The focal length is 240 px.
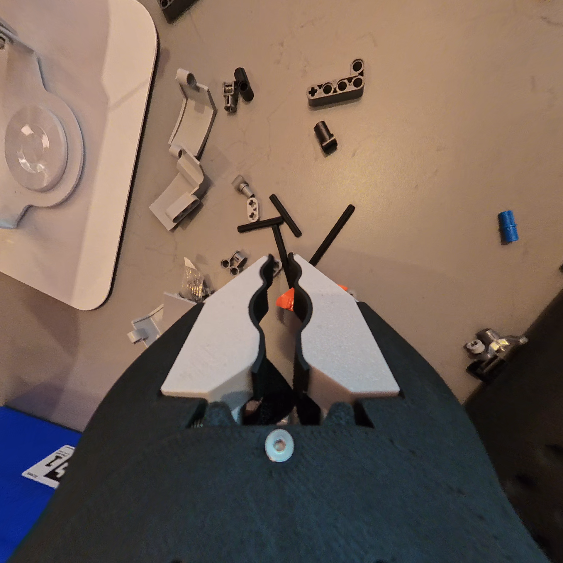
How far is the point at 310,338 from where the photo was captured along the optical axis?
7.9 centimetres

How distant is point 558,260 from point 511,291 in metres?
0.03

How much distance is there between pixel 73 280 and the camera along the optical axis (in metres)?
0.20

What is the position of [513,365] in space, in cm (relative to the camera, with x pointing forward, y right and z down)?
(12.2, 12.0, 4.3)

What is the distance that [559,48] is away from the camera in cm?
11.2

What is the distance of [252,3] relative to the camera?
5.66 inches

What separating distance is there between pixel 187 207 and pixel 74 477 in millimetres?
142

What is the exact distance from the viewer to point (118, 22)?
6.42 inches

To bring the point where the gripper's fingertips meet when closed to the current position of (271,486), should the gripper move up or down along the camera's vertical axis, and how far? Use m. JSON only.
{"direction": "down", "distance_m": 0.053}

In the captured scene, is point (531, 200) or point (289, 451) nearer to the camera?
point (289, 451)

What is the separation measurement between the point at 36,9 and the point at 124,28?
0.08m

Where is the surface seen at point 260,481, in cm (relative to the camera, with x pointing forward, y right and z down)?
(4.4, -0.4, 3.7)

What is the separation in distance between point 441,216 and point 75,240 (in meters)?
0.26

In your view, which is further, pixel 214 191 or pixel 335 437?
pixel 214 191

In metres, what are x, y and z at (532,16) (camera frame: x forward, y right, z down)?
(0.114, 0.121, -0.127)

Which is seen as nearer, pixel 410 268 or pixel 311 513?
pixel 311 513

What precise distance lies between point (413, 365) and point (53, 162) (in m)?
0.27

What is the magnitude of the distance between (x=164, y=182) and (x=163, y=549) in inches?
7.40

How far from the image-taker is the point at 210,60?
154 mm

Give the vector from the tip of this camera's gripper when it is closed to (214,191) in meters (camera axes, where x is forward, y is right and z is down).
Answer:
(0.011, -0.047, -0.047)

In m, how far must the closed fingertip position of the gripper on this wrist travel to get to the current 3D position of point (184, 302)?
0.07

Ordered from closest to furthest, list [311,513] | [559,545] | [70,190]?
[311,513], [559,545], [70,190]

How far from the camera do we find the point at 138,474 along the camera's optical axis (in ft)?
0.15

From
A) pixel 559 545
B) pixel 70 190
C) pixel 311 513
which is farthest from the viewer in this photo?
pixel 70 190

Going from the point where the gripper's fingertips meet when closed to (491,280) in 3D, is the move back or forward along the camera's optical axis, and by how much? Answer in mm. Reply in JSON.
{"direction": "back", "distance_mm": 23}

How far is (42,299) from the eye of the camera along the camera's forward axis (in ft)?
0.70

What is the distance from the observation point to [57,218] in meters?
0.20
